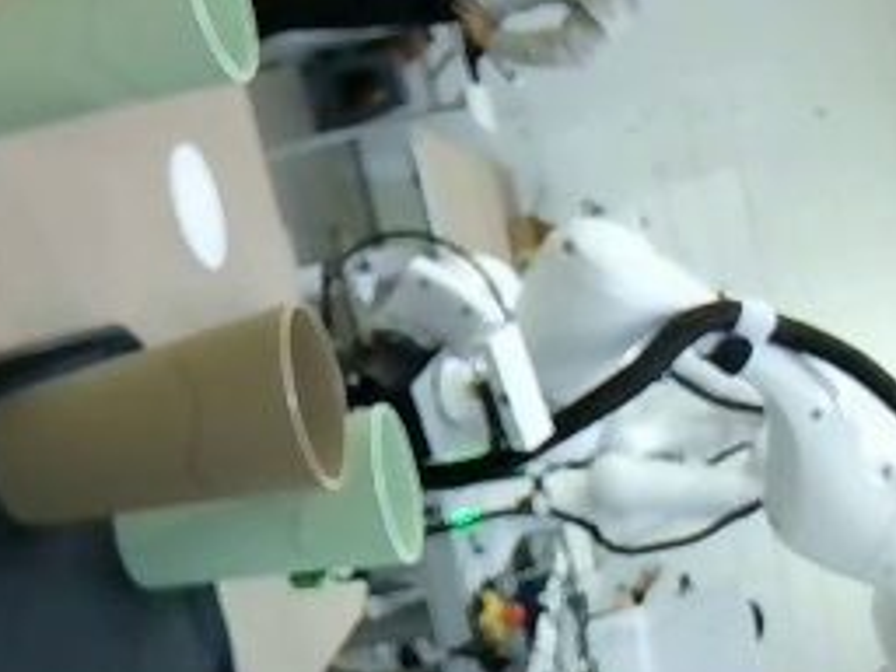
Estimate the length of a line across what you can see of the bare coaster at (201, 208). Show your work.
True size ≈ 9.9 cm
Opposite edges: (185, 145), (210, 269)
Apparent size = √((210 - 185)² + (269 - 145)²) = 126 px
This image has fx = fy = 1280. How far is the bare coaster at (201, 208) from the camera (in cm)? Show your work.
Depth = focal length · true size / apparent size = 1280 · 9.9 / 126 = 100.6 cm
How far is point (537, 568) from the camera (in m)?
2.833
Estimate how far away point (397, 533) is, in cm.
67.0
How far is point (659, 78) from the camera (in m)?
4.835
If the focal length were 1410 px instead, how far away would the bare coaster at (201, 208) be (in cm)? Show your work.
Depth = focal length · true size / apparent size = 1410 · 9.9 / 126 = 110.8 cm
